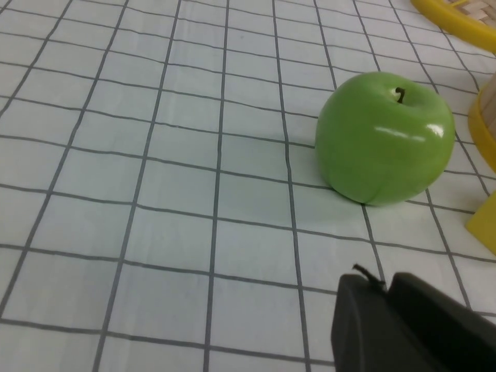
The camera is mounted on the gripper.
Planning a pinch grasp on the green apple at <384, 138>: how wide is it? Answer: ~0.078 m.
